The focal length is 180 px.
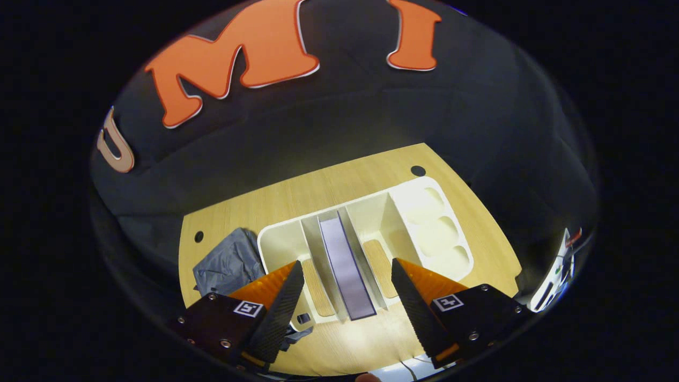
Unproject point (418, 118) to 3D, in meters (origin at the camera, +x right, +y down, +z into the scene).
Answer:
(0.246, -0.261, 0.455)

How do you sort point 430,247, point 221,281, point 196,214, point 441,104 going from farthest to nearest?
1. point 196,214
2. point 441,104
3. point 221,281
4. point 430,247

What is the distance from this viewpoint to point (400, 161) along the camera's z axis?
23.24 inches

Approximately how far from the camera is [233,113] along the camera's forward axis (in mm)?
272

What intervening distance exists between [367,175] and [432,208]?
0.323 m

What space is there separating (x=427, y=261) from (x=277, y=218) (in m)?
0.416

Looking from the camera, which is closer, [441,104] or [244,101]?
[244,101]

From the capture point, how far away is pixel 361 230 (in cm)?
37.4

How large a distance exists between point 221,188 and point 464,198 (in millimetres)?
781

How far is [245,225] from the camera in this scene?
47.6 cm

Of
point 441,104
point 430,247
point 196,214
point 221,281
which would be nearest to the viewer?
point 430,247

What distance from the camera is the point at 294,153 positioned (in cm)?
45.7

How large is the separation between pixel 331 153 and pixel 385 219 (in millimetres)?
294

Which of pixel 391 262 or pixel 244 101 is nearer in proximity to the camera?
pixel 244 101

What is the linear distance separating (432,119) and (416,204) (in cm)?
40.9

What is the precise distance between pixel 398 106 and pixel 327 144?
0.764 feet

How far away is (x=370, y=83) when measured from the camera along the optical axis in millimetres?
301

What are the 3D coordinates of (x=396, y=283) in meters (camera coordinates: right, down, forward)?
(0.047, 0.087, 0.118)

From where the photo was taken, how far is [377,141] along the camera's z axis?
1.752 ft

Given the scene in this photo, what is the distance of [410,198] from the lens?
0.269 meters

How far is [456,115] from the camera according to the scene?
446 millimetres

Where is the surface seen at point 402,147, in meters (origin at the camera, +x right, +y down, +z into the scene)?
(0.252, -0.198, 0.638)

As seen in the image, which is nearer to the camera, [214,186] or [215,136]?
[215,136]
